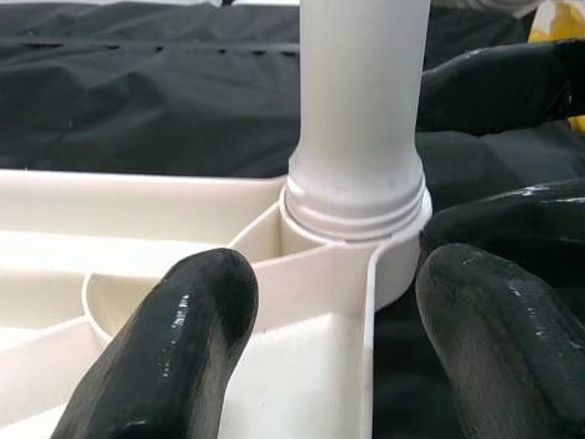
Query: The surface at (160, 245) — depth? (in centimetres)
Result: 21.4 centimetres
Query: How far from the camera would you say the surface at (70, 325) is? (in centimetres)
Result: 15.5 centimetres
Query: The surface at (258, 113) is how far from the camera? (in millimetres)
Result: 306 millimetres
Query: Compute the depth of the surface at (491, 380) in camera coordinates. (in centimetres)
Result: 6.9 centimetres
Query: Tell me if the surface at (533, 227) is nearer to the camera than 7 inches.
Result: Yes
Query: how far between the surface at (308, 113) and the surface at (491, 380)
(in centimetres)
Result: 12.3 centimetres
